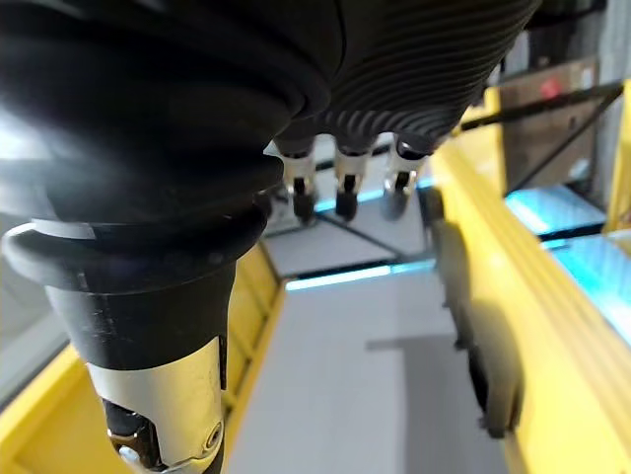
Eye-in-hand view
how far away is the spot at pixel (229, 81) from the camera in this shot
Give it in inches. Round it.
About 2 in
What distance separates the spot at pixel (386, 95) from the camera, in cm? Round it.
About 7 cm
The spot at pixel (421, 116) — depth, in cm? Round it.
About 8 cm
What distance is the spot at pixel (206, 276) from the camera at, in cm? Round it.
About 7 cm
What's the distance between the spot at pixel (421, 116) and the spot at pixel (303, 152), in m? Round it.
About 0.06 m
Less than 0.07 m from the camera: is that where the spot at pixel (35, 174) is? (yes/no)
Yes
